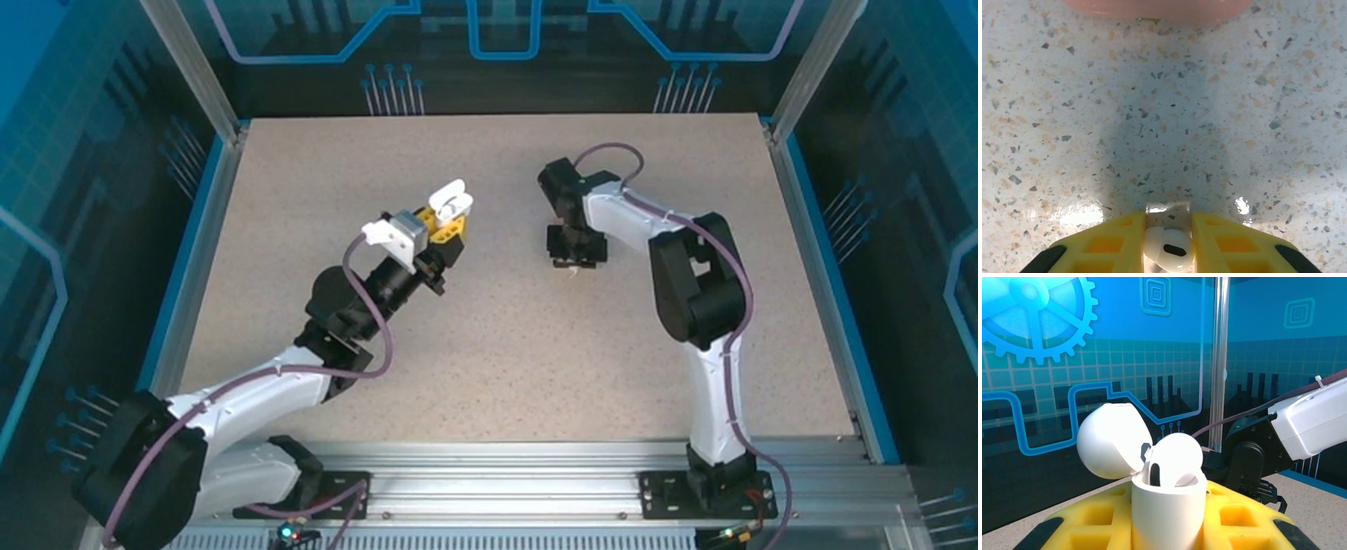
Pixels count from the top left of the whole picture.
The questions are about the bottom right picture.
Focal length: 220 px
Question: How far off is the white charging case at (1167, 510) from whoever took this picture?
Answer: 5.3 centimetres

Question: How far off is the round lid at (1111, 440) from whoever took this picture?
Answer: 5.2 centimetres

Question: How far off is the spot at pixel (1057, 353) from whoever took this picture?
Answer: 50.4 centimetres

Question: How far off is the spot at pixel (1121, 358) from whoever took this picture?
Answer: 61.0 centimetres

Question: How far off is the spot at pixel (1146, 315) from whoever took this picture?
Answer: 63.7 centimetres

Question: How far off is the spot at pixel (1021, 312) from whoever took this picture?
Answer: 44.8 centimetres

